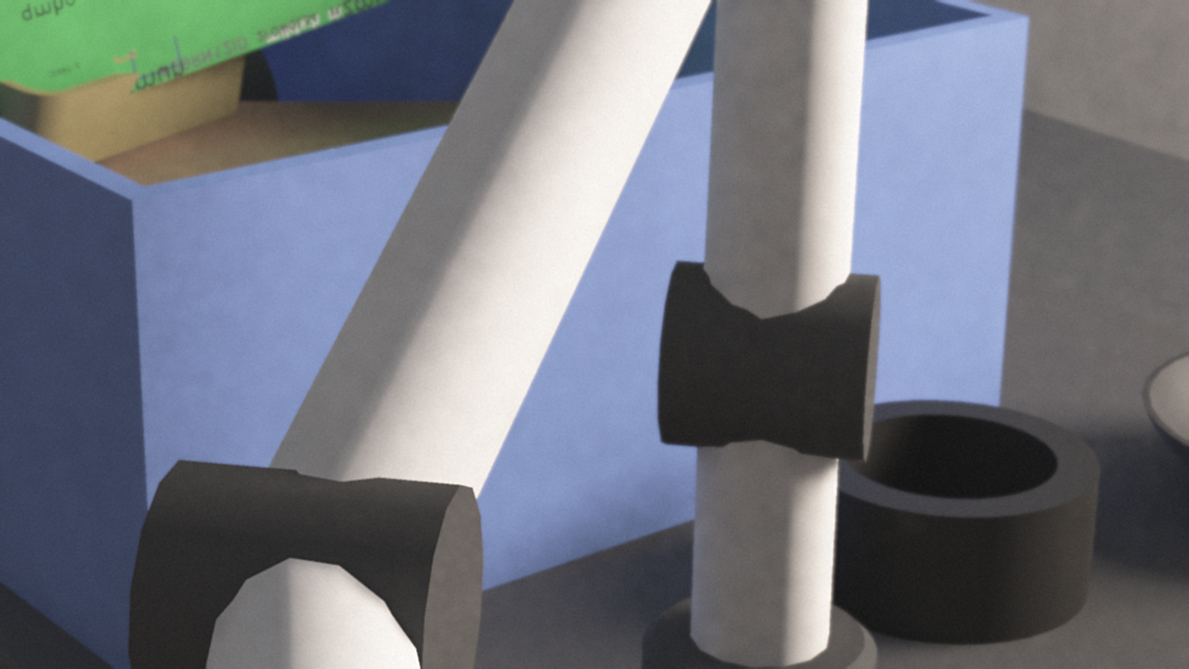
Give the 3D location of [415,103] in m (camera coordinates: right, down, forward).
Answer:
(-0.087, -0.112, 1.245)

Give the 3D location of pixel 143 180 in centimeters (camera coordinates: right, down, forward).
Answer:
(-19.7, -6.7, 112.1)

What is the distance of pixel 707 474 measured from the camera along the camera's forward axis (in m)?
0.776

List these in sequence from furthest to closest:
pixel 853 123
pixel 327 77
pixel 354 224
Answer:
1. pixel 327 77
2. pixel 354 224
3. pixel 853 123

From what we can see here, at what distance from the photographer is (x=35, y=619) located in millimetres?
885

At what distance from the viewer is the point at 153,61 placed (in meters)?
1.148

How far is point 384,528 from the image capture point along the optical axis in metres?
0.517

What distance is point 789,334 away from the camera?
2.452 feet

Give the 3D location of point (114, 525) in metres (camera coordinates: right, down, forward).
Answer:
(-0.155, 0.062, 0.830)

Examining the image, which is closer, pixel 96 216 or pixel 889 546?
pixel 96 216

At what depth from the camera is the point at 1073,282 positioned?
3.625m

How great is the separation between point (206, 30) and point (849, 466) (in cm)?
41.6

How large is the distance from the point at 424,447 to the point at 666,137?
0.381m

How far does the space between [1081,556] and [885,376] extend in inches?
5.89

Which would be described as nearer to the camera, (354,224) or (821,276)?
(821,276)

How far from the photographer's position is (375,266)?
1.907 feet

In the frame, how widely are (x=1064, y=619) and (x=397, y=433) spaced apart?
1.362 feet

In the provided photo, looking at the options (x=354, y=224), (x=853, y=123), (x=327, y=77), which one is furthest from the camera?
(x=327, y=77)

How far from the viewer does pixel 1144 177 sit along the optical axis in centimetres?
410.8

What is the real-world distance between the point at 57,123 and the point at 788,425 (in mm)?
473

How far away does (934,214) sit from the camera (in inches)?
39.73

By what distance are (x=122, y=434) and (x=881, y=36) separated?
399mm

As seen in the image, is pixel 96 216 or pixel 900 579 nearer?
pixel 96 216
